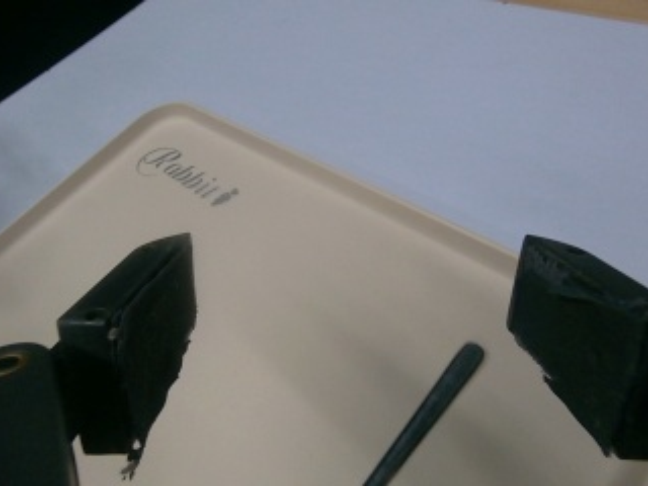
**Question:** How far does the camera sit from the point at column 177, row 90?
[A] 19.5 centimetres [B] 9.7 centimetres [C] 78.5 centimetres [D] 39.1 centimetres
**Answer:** D

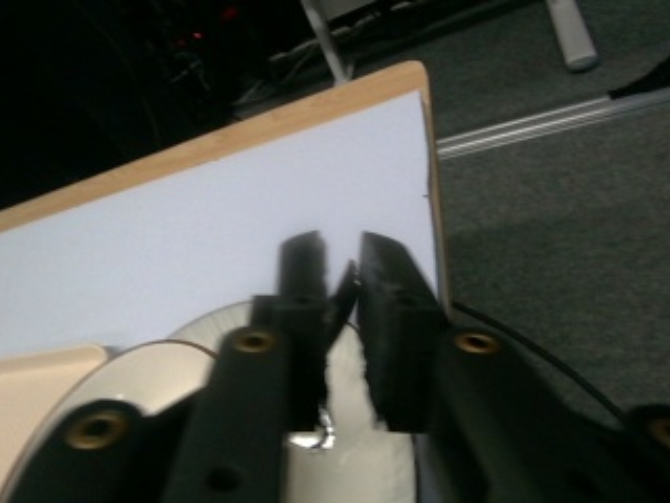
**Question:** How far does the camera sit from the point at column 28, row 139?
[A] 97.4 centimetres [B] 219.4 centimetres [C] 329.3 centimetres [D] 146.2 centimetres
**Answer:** D

